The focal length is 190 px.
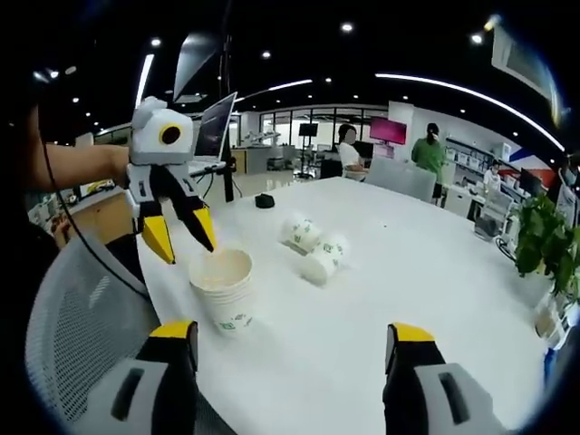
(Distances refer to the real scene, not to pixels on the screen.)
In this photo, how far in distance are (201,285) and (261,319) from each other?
0.11 m

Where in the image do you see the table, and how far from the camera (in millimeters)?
(381,281), 323 millimeters

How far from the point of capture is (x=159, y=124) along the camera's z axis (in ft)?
0.48

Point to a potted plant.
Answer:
(546, 249)

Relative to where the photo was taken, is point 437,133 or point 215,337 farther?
point 437,133

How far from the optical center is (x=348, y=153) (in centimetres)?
196.8

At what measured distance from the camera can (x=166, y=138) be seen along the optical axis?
0.16 m

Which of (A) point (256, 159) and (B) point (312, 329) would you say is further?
(A) point (256, 159)

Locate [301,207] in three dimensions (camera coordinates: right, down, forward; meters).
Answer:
(0.037, -0.087, 0.646)

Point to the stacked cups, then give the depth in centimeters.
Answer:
(222, 290), 16.4 centimeters

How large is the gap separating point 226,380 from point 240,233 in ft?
1.17

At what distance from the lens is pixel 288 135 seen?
5282 millimetres

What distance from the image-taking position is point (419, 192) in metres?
0.90

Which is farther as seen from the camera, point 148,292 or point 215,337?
point 148,292

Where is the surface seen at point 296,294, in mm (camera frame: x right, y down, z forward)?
(10, 97, 297)

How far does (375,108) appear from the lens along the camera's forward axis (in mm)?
4235

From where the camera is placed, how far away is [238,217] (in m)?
0.56

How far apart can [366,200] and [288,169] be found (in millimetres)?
4840

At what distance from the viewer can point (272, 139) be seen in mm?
5026

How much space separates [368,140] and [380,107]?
45.30 inches
